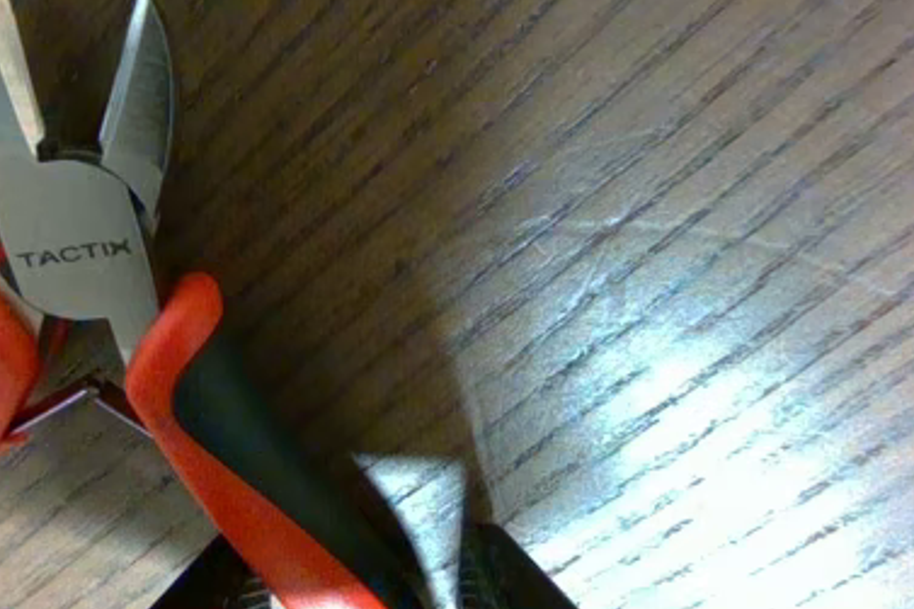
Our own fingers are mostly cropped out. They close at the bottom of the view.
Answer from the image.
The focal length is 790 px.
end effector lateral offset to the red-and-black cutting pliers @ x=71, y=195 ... left 0.025m
